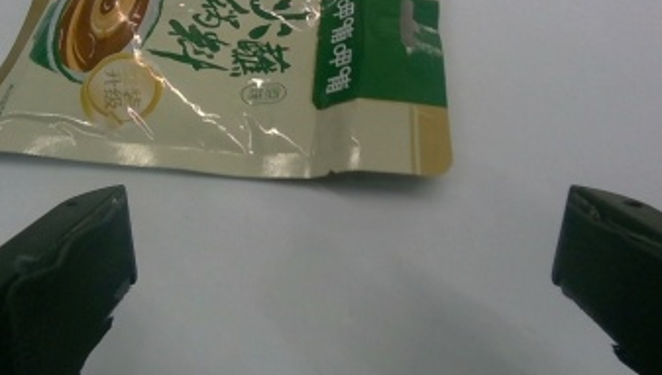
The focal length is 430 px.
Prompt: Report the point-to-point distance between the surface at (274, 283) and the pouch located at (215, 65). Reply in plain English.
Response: Taking depth into account, the surface at (274, 283) and the pouch located at (215, 65) are 8.6 cm apart.

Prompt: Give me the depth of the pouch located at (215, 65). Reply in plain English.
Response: The distance from the camera to the pouch located at (215, 65) is 16.1 cm.

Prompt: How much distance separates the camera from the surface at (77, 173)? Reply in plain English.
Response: Looking through the camera, the surface at (77, 173) is about 14.7 cm away.

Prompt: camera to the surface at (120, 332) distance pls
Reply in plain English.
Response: The range from the camera to the surface at (120, 332) is 12.4 cm.

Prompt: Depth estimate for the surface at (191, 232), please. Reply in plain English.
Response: The estimated depth of the surface at (191, 232) from the camera is 13.8 cm.

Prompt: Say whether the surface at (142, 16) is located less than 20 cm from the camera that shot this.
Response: Yes.

